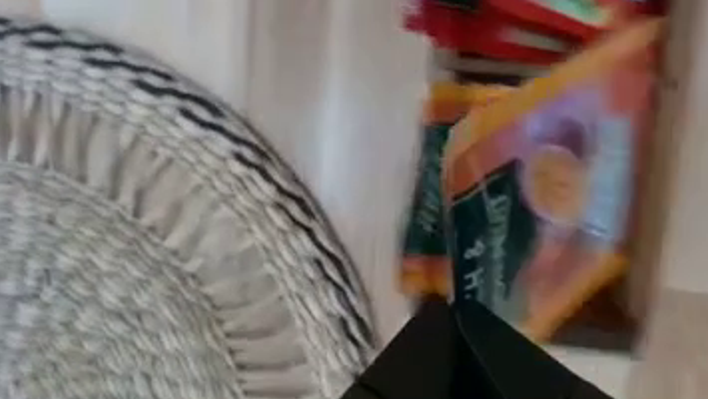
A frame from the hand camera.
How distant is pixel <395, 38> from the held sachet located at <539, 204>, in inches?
3.8 inches
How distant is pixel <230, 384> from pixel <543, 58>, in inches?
7.6 inches
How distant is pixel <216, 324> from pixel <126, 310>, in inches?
1.7 inches
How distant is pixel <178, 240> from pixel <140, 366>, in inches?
2.5 inches
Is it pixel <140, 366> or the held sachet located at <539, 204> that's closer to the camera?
the held sachet located at <539, 204>
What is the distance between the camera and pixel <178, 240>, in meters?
0.285 meters
